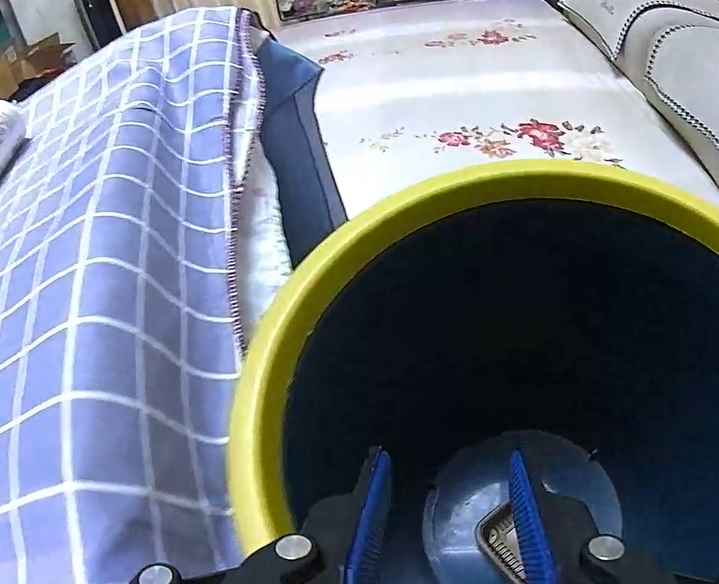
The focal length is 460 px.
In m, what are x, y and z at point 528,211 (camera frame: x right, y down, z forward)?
(0.075, -0.038, 0.196)

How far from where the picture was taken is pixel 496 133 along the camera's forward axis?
1.016m

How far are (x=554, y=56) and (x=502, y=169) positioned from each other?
55.51 inches

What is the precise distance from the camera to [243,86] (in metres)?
0.277

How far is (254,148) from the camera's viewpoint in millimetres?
264

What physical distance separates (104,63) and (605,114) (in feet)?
3.695

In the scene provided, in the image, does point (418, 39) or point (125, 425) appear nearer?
point (125, 425)

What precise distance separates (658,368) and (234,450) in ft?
0.656

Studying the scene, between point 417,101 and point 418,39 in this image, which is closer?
point 417,101

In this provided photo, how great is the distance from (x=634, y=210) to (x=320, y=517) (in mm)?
180

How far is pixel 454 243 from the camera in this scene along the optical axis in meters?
0.202

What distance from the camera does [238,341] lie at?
18.5 cm

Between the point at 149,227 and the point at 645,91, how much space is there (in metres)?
1.288

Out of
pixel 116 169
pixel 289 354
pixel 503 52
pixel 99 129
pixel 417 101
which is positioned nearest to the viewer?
pixel 289 354

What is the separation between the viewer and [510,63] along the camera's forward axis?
4.141 feet

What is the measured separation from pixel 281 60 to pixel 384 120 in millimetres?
825

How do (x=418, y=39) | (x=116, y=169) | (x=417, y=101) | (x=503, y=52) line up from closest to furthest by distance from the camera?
(x=116, y=169) < (x=417, y=101) < (x=503, y=52) < (x=418, y=39)

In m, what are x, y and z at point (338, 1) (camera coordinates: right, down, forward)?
(-0.172, -1.451, 1.969)

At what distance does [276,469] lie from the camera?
13.9 cm

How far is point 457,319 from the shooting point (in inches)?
8.68

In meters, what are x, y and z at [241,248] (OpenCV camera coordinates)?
(-0.062, -0.023, 0.234)

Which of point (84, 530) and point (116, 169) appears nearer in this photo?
point (84, 530)

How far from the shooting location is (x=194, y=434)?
0.145 metres
